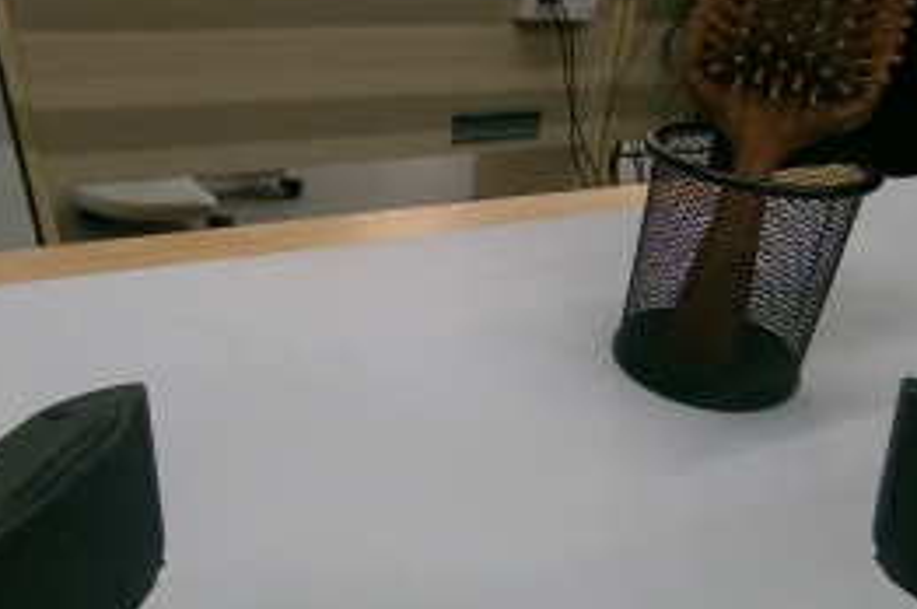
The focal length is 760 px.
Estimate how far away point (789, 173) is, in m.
0.323
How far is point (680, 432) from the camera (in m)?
0.300
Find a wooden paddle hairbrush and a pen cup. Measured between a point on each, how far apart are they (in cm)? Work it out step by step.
Wooden paddle hairbrush: pixel (796, 33), depth ≈ 30.2 cm
Pen cup: pixel (743, 239), depth ≈ 27.8 cm
Gap in the image plane ≈ 9.2 cm
Depth gap = 30.2 - 27.8 = 2.4 cm
Straight-line distance = sqrt(gap in the image plane^2 + depth gap^2) = sqrt(9.2^2 + 2.4^2) = 9.5 cm
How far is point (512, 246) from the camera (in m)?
0.453
